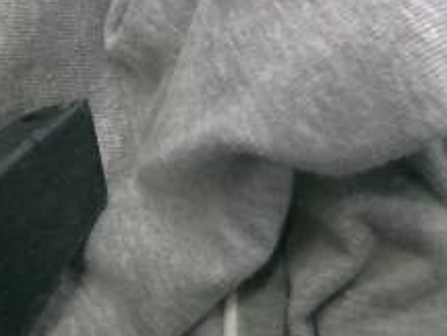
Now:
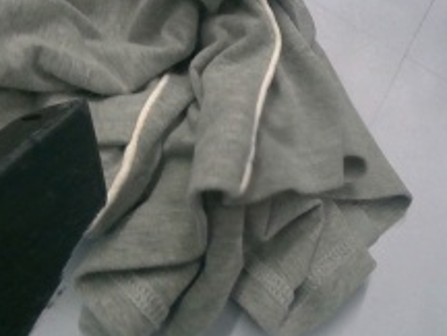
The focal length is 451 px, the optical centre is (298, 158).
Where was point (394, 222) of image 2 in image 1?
out of view
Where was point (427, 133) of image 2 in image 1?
out of view
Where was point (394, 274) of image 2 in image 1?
out of view
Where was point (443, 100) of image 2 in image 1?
out of view
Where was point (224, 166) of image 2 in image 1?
out of view
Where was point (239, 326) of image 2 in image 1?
out of view
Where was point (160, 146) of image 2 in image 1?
out of view
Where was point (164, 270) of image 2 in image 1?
out of view
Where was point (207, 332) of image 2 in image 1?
out of view
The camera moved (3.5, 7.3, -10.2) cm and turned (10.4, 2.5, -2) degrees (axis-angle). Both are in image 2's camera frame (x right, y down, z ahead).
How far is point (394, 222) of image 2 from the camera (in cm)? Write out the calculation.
Same point in image 1: out of view, so can't triangulate
Depth ≈ 23.9 cm
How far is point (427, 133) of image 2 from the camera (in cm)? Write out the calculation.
Same point in image 1: out of view, so can't triangulate
Depth ≈ 28.4 cm
